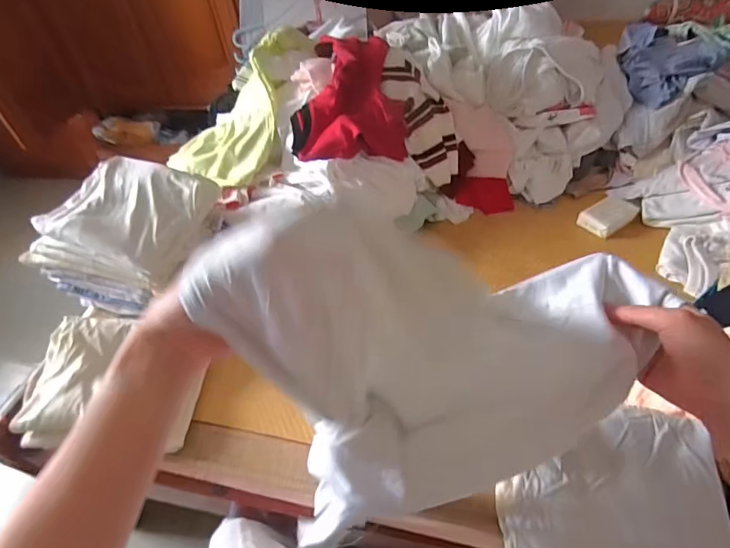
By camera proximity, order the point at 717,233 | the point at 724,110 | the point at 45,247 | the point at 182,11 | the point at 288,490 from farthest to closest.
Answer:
1. the point at 182,11
2. the point at 724,110
3. the point at 717,233
4. the point at 45,247
5. the point at 288,490

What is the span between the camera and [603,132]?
923 mm

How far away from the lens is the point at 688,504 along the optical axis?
451 millimetres

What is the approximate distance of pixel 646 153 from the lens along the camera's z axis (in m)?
0.90

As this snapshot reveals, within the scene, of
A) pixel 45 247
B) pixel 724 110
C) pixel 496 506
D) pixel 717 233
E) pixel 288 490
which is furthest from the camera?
pixel 724 110

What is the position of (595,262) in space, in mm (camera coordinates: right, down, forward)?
(208, -11, 384)

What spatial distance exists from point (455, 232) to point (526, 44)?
0.42m

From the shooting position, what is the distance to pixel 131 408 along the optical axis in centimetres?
26.0

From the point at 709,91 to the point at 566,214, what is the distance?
38.9 centimetres

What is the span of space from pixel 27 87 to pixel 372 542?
67.06 inches

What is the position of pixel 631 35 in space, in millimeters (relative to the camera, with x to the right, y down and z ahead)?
(583, -521, 931)

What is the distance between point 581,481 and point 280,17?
1282mm

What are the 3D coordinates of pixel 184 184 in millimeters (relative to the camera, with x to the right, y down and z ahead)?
(-308, -152, 727)

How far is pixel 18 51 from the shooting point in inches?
53.05

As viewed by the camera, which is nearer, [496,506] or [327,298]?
[327,298]

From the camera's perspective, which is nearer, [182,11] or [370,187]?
[370,187]

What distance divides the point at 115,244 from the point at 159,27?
1.05m

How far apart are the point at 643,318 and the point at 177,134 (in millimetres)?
1674

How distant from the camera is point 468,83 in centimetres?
86.0

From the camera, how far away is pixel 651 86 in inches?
35.21

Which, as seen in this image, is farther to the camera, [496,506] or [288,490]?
[288,490]

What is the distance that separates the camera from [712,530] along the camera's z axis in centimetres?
43.3

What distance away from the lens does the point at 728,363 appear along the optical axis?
289mm
